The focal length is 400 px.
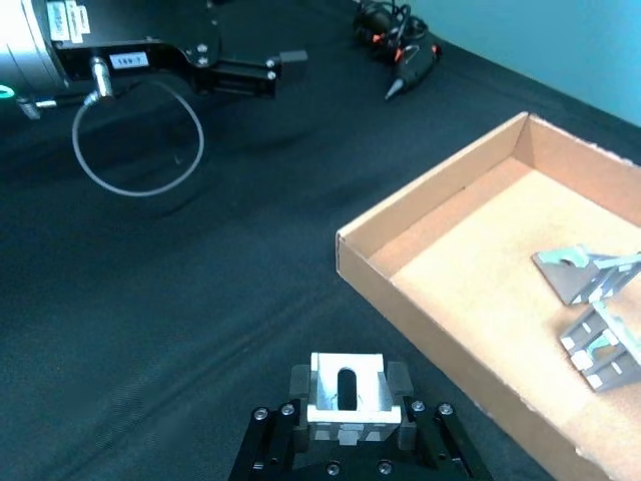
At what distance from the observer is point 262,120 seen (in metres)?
0.379

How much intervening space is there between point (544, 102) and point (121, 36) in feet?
1.242

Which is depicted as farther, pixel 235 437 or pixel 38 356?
pixel 38 356

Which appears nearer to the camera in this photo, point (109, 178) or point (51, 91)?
point (51, 91)

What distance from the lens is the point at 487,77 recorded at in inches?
16.79

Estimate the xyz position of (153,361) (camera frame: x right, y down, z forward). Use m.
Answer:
(-0.096, 0.070, 0.228)

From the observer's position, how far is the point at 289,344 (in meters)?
0.234

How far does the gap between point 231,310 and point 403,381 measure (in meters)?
0.133

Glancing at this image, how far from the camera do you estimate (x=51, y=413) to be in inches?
8.25

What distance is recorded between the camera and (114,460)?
0.195 meters

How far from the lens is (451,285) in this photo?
25.6 cm

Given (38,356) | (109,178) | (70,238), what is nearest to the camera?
(38,356)

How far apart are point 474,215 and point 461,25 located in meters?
0.635

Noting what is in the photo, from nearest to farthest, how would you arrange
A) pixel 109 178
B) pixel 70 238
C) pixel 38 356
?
1. pixel 38 356
2. pixel 70 238
3. pixel 109 178

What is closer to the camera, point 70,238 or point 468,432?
point 468,432

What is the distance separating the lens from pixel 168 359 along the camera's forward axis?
228 mm

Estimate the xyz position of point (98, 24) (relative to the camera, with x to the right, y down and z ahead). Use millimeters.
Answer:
(-130, -128, 230)

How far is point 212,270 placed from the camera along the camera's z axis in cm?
26.8

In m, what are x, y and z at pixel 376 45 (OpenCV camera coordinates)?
(0.062, -0.217, 0.434)

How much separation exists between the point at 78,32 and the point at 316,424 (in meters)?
0.246

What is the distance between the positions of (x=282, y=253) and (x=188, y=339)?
0.275ft

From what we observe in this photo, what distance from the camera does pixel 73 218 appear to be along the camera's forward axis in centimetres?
29.9

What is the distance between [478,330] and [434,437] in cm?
12.6
